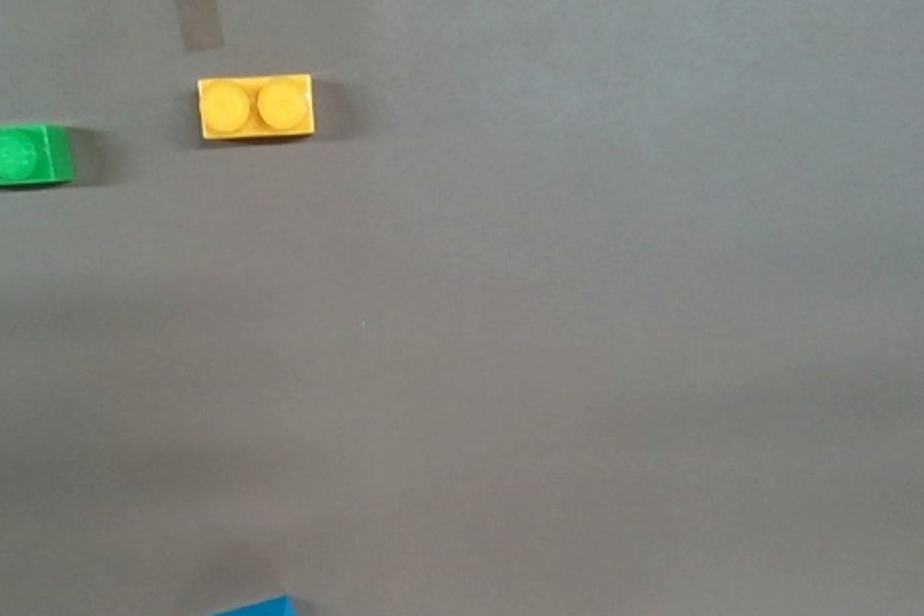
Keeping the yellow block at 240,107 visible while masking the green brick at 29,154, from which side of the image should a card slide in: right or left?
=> Left
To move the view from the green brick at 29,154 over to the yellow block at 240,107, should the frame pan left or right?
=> Right
